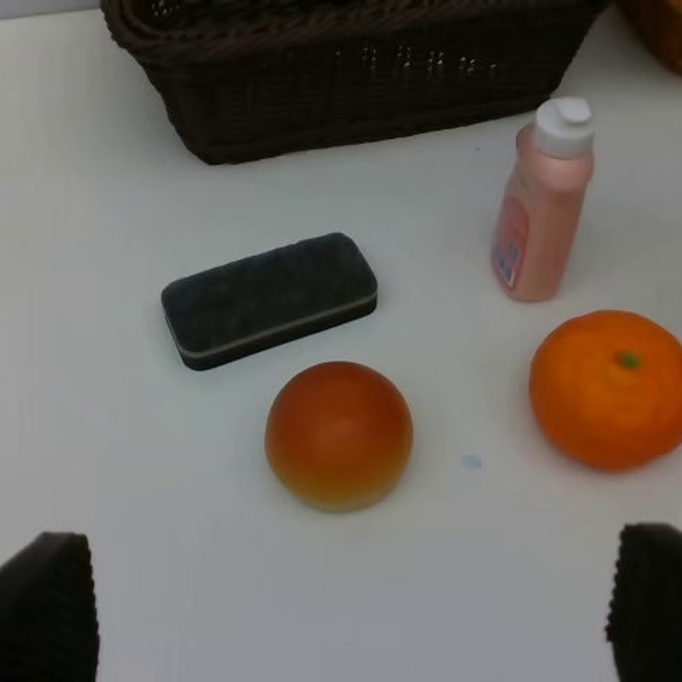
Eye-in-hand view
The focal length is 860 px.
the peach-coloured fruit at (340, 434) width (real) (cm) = 6
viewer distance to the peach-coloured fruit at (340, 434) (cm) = 34
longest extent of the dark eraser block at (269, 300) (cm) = 10
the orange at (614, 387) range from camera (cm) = 35
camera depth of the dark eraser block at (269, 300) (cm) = 42
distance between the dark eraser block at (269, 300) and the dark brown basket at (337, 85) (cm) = 13
